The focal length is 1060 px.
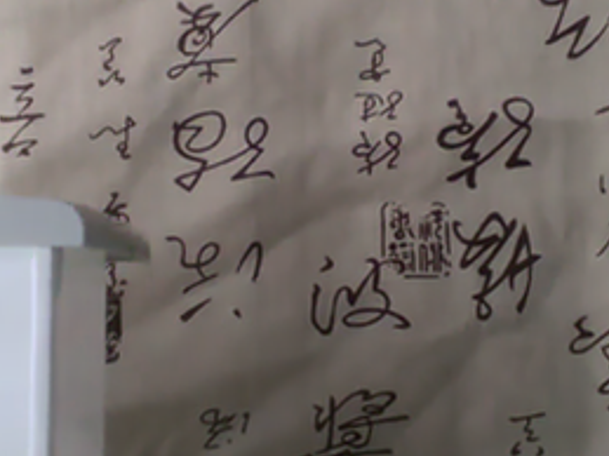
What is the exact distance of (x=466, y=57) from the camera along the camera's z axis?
1.410 feet

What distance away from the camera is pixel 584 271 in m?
0.42

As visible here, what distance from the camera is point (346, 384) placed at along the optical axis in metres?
0.42

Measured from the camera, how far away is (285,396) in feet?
1.39

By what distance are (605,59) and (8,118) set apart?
0.802ft

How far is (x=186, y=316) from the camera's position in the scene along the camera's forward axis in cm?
42.8

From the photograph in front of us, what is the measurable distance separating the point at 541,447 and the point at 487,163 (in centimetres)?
11.5

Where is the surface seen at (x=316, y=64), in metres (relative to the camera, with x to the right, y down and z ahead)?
(0.005, -0.067, 0.431)

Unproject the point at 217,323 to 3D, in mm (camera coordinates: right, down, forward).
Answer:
(-35, 38, 427)

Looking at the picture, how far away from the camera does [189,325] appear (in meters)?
0.43

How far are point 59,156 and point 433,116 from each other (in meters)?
0.15

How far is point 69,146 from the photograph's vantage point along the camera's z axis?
434 mm

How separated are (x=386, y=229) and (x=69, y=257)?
192mm

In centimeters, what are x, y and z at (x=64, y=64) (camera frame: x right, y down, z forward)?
(-9.8, -6.7, 43.7)

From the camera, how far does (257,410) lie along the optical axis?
42.4cm

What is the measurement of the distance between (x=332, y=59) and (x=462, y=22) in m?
0.06

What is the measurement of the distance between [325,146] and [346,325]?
72 mm

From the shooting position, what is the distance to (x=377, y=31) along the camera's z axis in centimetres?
43.2
